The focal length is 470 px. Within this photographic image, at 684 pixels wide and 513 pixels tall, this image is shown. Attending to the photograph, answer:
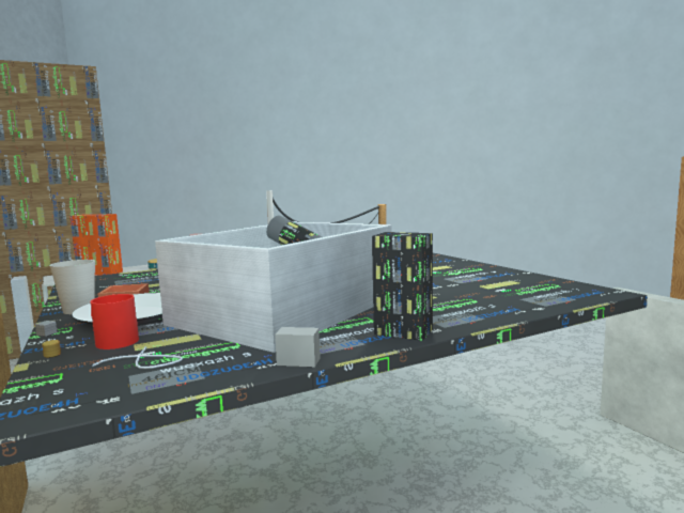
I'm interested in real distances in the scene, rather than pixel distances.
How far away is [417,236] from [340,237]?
0.177 m

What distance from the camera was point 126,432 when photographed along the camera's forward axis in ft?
1.914

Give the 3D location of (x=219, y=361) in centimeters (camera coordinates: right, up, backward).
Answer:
(-19.2, -16.5, -73.9)

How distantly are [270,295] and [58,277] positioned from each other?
568 millimetres

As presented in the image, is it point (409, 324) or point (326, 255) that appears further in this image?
point (326, 255)

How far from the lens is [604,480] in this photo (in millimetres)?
1427

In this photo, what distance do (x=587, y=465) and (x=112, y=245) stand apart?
6.001ft

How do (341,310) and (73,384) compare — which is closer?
(73,384)

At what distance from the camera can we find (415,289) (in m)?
0.793

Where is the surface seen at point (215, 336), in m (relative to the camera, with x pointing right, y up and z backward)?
(-0.229, -0.144, -0.852)

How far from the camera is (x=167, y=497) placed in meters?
1.414

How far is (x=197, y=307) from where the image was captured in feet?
2.853

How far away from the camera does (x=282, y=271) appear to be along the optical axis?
77.4cm

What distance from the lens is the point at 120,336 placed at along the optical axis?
2.673ft

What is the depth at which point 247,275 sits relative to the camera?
2.557 feet

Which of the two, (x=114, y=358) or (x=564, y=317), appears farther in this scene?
(x=564, y=317)

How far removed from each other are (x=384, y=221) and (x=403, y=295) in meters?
0.755
